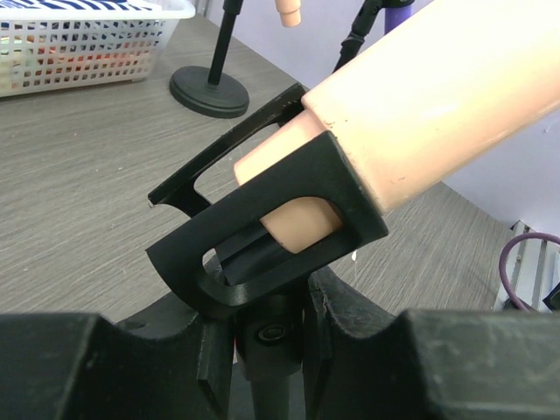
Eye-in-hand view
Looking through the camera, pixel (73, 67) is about 39.7 cm away.
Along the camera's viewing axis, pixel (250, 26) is 72.9 cm out.
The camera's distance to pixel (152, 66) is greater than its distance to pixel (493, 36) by 41.8 cm.
